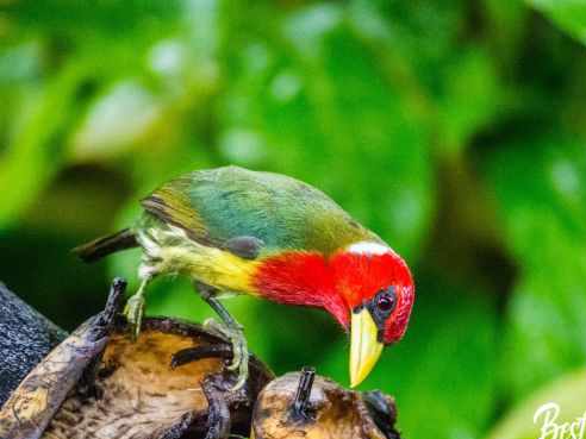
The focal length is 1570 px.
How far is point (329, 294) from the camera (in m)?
0.530
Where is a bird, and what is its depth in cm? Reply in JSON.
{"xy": [267, 256], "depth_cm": 53.0}
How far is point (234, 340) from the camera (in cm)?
54.5
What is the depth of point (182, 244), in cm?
54.6
